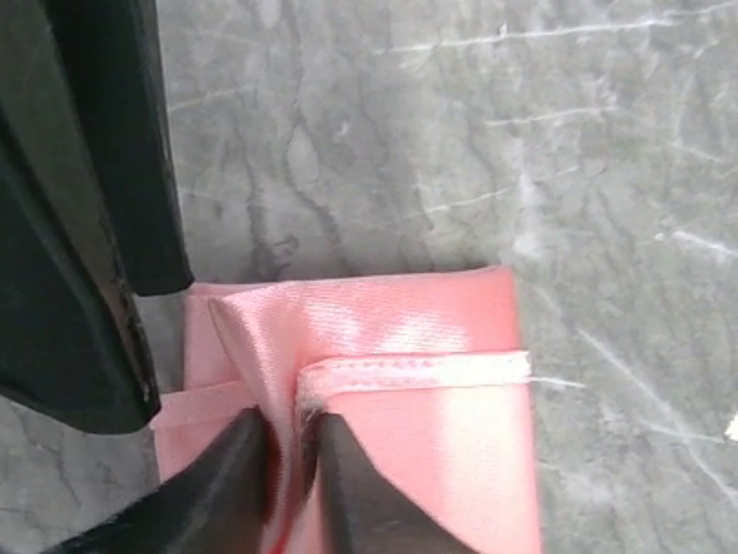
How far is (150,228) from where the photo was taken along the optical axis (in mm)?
143

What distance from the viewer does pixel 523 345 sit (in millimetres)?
191

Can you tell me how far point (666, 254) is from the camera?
204 mm

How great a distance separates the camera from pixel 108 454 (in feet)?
0.538

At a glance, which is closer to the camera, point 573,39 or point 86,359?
point 86,359

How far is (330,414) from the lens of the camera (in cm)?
13.9

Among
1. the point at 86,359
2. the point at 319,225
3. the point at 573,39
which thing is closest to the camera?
the point at 86,359

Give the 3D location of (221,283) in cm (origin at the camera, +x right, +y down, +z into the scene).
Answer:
(-3.7, 0.2, 17.5)

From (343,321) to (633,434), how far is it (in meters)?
0.092

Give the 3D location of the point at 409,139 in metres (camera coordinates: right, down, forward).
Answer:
(0.010, -0.035, 0.191)

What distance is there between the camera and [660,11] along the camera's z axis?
213 mm

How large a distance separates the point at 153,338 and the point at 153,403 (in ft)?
0.188

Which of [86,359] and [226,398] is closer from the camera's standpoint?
[86,359]

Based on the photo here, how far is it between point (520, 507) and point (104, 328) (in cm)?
11.2

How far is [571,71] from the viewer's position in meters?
0.204

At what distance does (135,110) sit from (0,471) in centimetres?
9.2

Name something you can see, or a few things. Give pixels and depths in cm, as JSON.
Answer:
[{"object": "cloth", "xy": [441, 452], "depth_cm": 16.3}]

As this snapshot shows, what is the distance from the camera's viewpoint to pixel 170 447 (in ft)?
0.535
